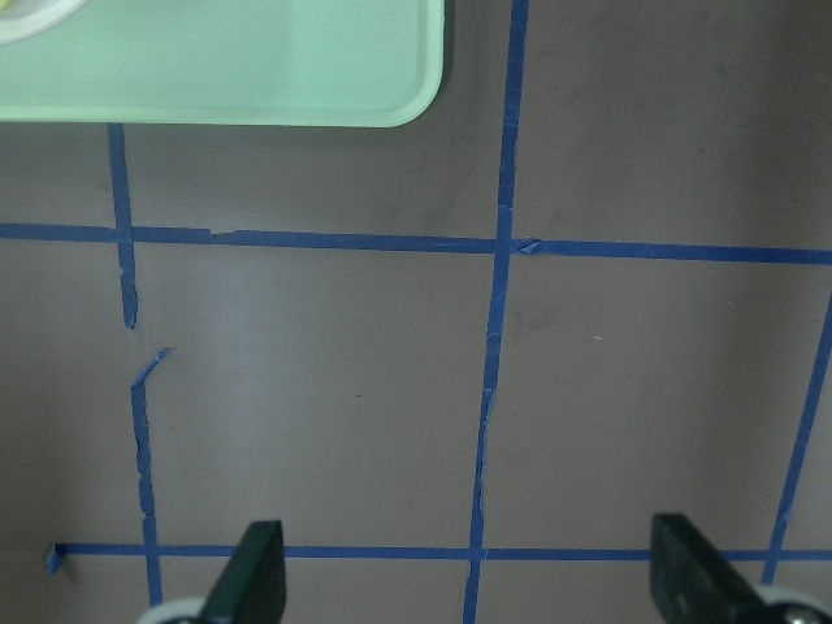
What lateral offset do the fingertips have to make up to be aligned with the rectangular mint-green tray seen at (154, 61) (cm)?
Left by 16.8 centimeters
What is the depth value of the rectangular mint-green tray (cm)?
35.1 centimeters
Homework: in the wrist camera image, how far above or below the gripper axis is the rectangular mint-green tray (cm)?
Up by 18.4 centimeters
